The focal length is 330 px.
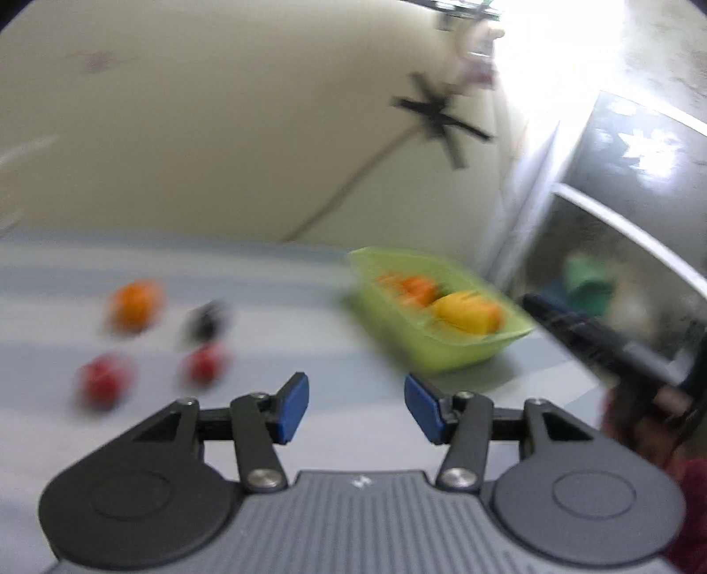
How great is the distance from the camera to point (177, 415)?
0.08 meters

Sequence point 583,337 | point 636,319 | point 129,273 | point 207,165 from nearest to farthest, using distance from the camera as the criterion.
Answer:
point 583,337 → point 129,273 → point 207,165 → point 636,319

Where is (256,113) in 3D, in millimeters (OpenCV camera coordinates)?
(-126, -234, 341)

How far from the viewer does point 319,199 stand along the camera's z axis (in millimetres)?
454

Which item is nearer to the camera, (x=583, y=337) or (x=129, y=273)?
(x=583, y=337)

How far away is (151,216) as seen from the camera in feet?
1.14

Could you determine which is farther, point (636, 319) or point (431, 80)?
point (636, 319)

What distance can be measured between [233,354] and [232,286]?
0.10 metres

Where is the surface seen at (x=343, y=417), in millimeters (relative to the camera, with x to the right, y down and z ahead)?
(-11, 73, 208)

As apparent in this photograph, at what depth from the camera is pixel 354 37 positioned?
1.071ft

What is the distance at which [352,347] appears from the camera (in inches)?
10.94

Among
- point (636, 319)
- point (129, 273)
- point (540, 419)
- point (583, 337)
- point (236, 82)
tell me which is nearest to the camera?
point (540, 419)

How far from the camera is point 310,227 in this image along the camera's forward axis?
47.4cm

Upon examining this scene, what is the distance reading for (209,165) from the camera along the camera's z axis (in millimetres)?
352

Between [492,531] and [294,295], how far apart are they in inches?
11.61

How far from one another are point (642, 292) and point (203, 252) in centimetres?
69.8

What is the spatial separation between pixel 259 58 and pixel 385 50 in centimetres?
17.4

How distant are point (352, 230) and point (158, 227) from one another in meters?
0.29

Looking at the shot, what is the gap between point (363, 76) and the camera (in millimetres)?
368

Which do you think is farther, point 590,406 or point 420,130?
point 420,130

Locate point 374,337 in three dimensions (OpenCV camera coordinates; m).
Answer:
(0.014, 0.030, 0.301)

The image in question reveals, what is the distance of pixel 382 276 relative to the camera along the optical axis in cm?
37.3

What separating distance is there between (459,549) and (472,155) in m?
0.61
